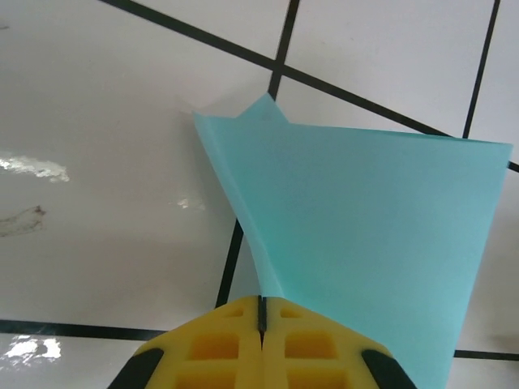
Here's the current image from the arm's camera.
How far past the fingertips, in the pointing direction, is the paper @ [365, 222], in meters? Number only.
0.044
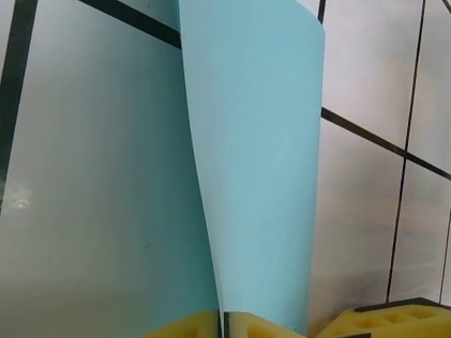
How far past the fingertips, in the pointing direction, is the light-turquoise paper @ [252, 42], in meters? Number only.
0.060
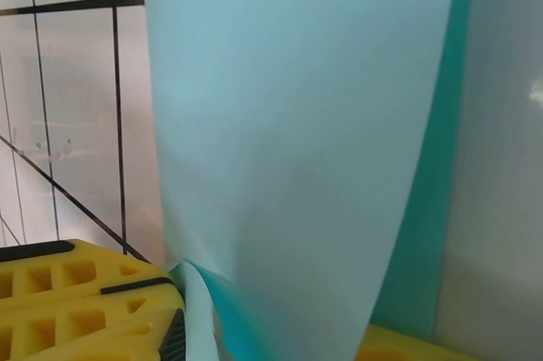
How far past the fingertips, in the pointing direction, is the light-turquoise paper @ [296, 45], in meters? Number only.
0.015
